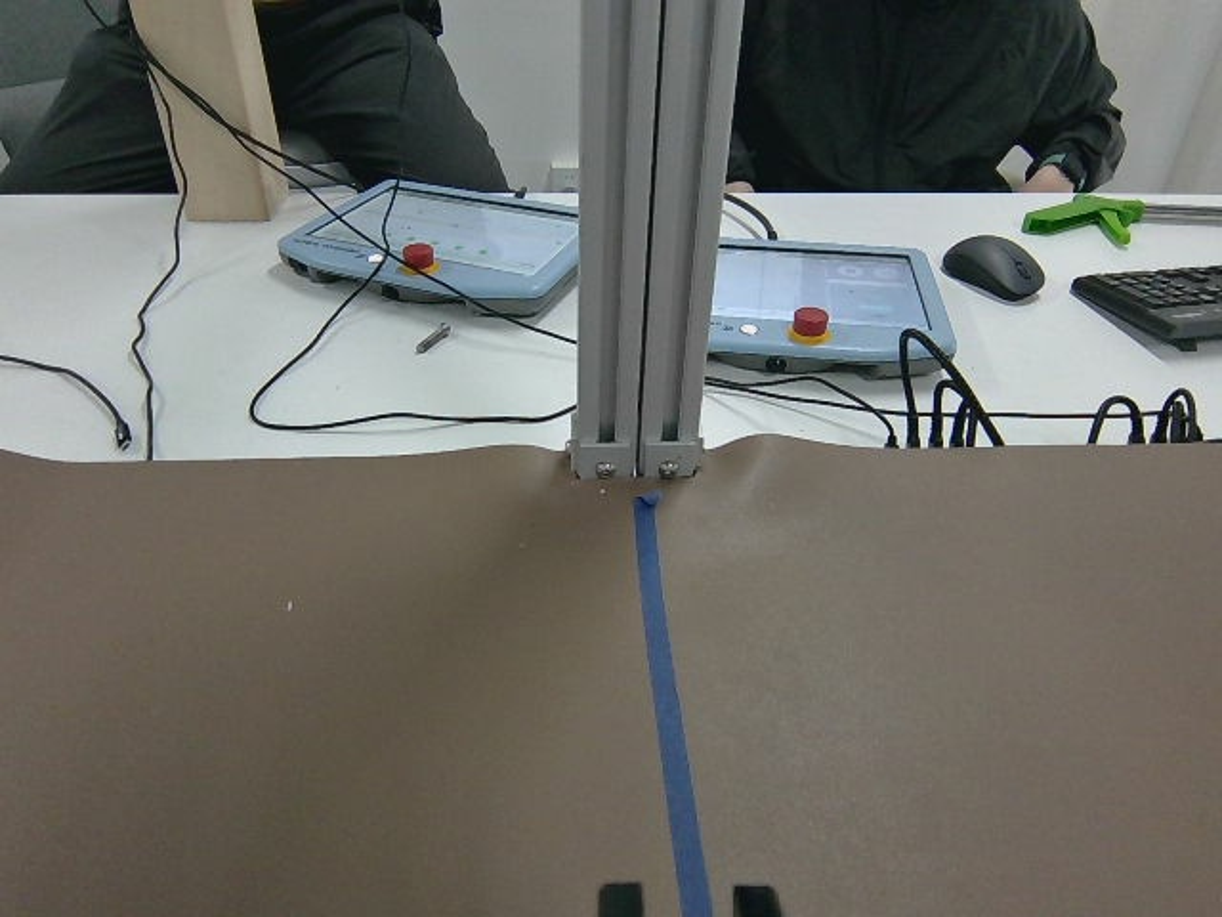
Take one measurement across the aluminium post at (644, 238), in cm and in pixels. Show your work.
Actual size ≈ 6.1 cm
Opposite edges: (580, 237), (720, 241)
Apparent size = √((720 - 580)² + (241 - 237)²) = 140 px
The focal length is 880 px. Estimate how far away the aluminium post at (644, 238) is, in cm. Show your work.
Depth = focal length × actual size / apparent size = 880 × 6.1 / 140 = 38.3 cm
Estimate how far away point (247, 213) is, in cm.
100.1
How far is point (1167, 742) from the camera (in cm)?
34.4
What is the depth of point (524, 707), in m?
0.349
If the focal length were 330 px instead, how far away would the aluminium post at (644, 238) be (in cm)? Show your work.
Depth = focal length × actual size / apparent size = 330 × 6.1 / 140 = 14.4 cm
